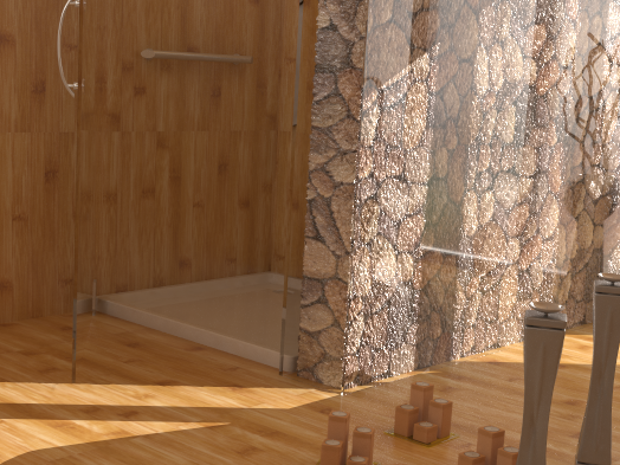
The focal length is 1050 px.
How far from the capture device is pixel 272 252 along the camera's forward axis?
14.9 feet

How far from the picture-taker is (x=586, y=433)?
2467 millimetres

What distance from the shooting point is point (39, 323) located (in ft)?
11.8

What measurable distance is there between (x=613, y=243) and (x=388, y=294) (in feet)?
4.62

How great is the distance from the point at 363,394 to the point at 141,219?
1.34 m

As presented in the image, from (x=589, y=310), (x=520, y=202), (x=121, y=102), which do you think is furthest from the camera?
(x=589, y=310)

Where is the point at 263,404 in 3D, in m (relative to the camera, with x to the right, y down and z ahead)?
(-0.13, 0.47, 2.87)

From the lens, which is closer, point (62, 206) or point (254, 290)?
point (62, 206)

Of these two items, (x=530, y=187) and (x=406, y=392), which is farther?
(x=530, y=187)

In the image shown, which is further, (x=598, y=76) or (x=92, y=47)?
(x=598, y=76)

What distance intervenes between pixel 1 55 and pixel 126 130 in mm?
588

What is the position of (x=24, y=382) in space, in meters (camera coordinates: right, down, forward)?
(-0.81, 0.42, 2.91)

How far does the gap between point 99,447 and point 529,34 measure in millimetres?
1943

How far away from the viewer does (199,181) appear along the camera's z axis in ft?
13.6

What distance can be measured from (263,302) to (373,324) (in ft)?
3.57

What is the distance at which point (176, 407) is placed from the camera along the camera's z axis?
2786 mm

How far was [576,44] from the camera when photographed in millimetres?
3696

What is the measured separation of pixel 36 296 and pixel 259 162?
119 cm

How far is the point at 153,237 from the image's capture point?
4.02 m

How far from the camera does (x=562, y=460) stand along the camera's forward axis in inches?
102

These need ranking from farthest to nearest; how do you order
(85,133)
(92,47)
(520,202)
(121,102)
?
1. (121,102)
2. (520,202)
3. (92,47)
4. (85,133)

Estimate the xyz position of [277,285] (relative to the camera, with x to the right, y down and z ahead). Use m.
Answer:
(-0.14, 0.22, 4.41)

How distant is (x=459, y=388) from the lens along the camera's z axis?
10.3 ft
